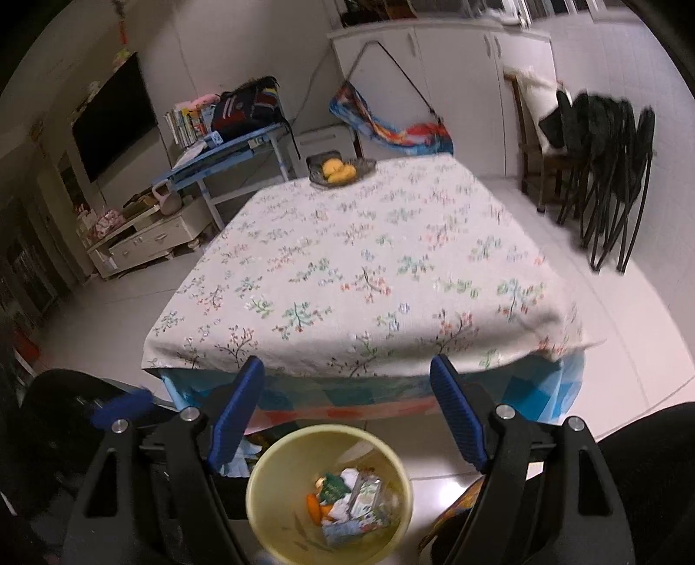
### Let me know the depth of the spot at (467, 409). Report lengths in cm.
Around 7.4 centimeters.

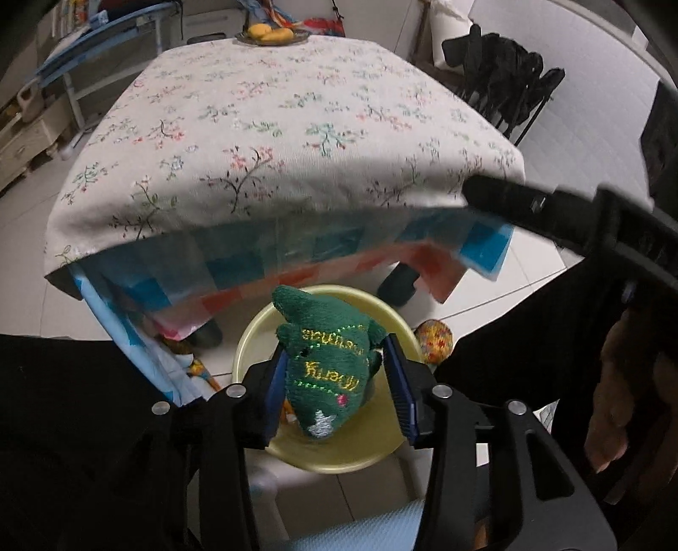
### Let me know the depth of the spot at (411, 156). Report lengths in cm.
Around 18.8 centimeters.

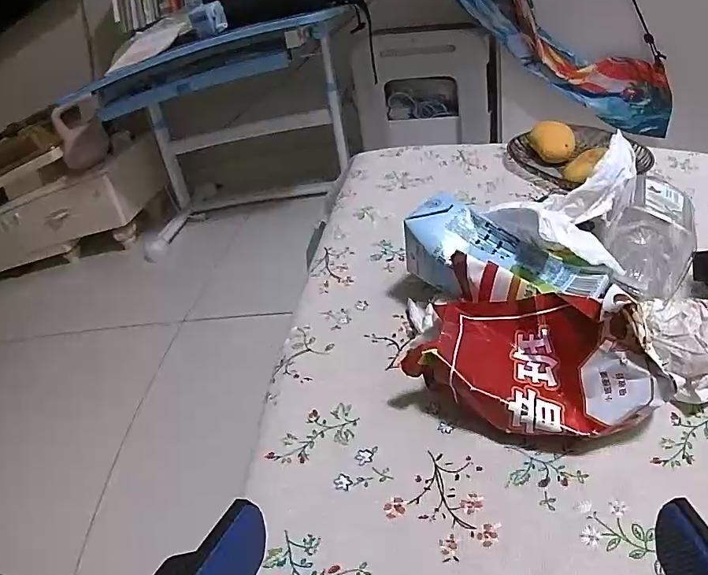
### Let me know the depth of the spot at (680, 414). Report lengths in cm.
Around 21.1 centimeters.

